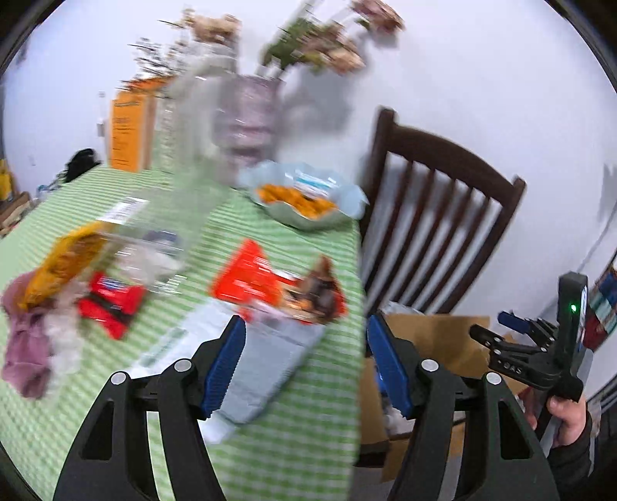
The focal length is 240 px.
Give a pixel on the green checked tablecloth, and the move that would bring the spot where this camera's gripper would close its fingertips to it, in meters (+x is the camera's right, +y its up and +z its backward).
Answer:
(289,443), offset (-0.013, -0.118, -0.022)

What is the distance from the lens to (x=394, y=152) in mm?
398

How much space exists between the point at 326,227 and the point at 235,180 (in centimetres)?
20.5

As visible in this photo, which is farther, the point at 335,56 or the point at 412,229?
the point at 412,229

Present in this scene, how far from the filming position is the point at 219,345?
0.085m

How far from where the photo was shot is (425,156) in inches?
15.55

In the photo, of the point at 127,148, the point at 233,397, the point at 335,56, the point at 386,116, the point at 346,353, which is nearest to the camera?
the point at 233,397

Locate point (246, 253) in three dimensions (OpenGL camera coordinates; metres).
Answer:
(-0.068, 0.006, -0.269)

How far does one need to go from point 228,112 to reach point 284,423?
45.7cm

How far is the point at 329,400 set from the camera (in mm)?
190

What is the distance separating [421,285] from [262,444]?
0.541 metres

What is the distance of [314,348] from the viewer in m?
0.228

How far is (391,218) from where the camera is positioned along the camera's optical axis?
478 mm

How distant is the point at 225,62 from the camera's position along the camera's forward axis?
0.245 metres

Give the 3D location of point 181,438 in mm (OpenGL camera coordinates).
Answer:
(-31, -45, -41)

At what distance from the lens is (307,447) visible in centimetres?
15.2

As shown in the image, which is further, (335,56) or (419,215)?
(419,215)

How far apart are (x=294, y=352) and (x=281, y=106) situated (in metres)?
0.532

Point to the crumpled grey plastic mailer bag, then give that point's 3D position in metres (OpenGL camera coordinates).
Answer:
[270,362], at (-0.032, -0.094, -0.199)
